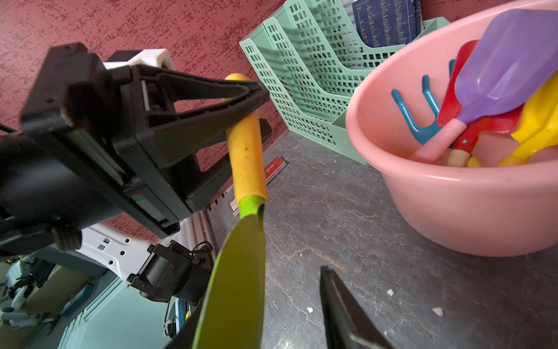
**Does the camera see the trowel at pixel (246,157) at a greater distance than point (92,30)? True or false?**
false

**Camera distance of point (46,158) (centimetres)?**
8.5 cm

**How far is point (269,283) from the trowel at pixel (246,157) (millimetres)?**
313 mm

